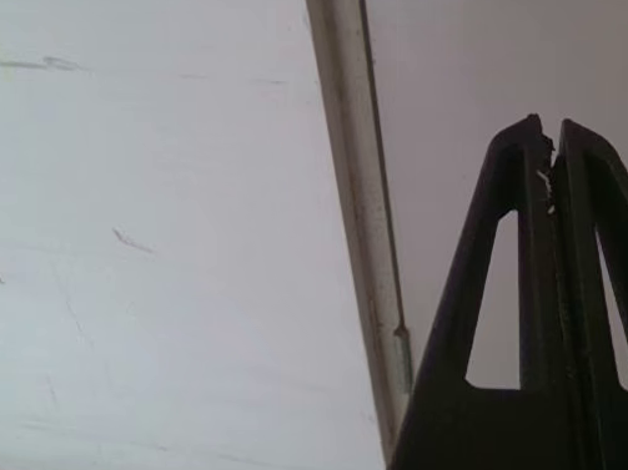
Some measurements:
**Question:** How far into the scene is the surface at (184, 92), counting from the camera? Answer in a sentence.
**Answer:** By my estimate, the surface at (184, 92) is 68.4 centimeters from the camera.

**Question:** How far into the scene is the surface at (311, 201), counting from the camera? Answer in a sentence.
**Answer:** By my estimate, the surface at (311, 201) is 72.9 centimeters from the camera.

**Question:** How far into the scene is the surface at (130, 350), counting from the camera? Answer in a sentence.
**Answer:** By my estimate, the surface at (130, 350) is 99.0 centimeters from the camera.

**Question:** How far into the scene is the surface at (209, 66), counting from the camera? Answer in a sentence.
**Answer:** By my estimate, the surface at (209, 66) is 65.6 centimeters from the camera.

**Question:** How far into the scene is the surface at (68, 155), counting from the camera? Answer in a sentence.
**Answer:** By my estimate, the surface at (68, 155) is 78.0 centimeters from the camera.

**Question:** How far into the scene is the surface at (189, 186), counting from the camera? Answer in a sentence.
**Answer:** By my estimate, the surface at (189, 186) is 76.2 centimeters from the camera.

